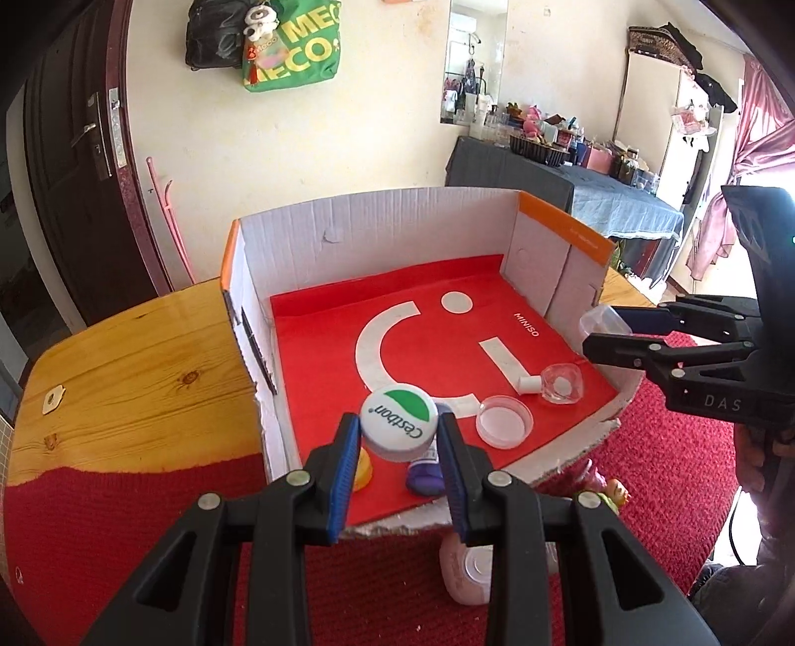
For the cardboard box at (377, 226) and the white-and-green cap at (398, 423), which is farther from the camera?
The cardboard box
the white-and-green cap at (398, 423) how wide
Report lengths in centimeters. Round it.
Around 3 centimeters
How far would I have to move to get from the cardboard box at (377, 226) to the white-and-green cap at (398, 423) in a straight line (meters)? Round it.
Around 0.20 meters
